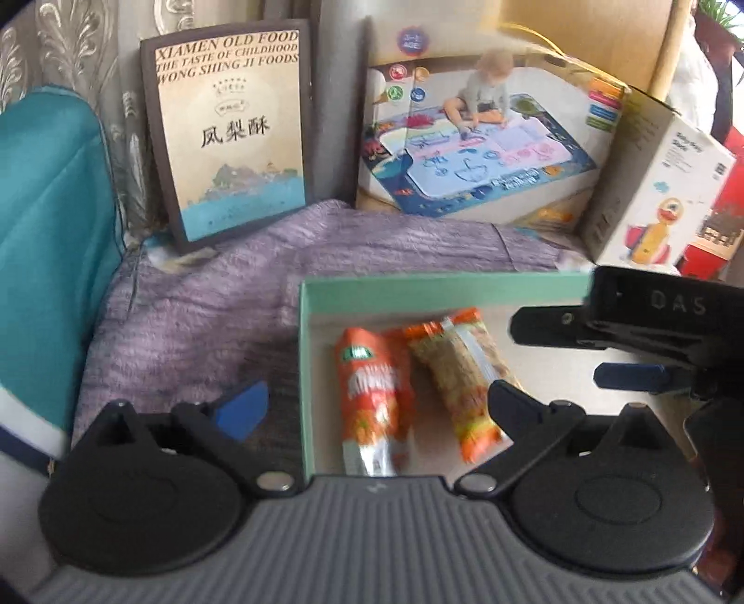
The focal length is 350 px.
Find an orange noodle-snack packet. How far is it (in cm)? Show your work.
Position in the image: (455, 347)
Edges: (441, 394), (505, 364)
Size in pixels = √((505 - 441)² + (394 - 364)²) = 71 px
Actual size ≈ 4.9 cm
Depth = focal length × actual size / size in pixels = 350 × 4.9 / 71 = 24.2 cm
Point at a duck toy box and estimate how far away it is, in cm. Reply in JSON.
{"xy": [657, 166], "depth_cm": 27.3}
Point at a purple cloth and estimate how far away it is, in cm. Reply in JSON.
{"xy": [174, 338], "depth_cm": 25.7}
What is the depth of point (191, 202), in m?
0.301
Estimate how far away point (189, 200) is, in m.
0.300
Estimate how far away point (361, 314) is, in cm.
27.9
